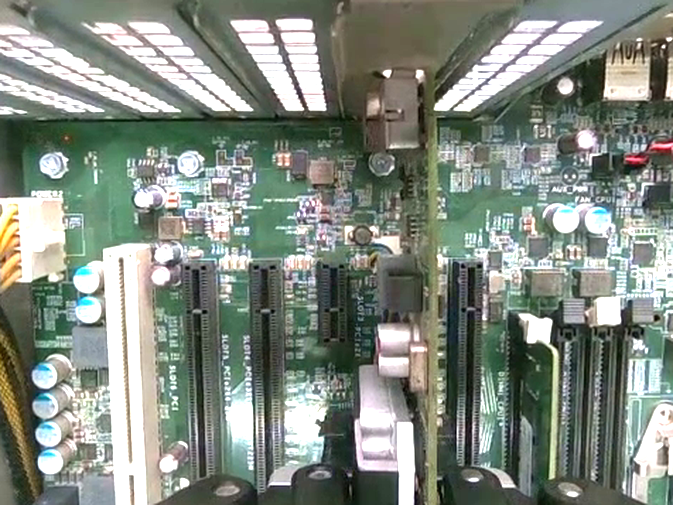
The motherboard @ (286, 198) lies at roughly 0.173m from the camera.
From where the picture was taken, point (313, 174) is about 0.171m away.
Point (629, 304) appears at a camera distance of 0.159m.
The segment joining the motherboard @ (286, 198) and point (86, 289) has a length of 0.065m.
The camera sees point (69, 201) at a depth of 0.174m.
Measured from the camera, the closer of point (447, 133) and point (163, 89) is point (163, 89).
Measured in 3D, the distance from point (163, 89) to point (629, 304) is 0.139m.
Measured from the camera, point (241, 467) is 0.180m away.
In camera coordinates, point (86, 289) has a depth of 0.168m.
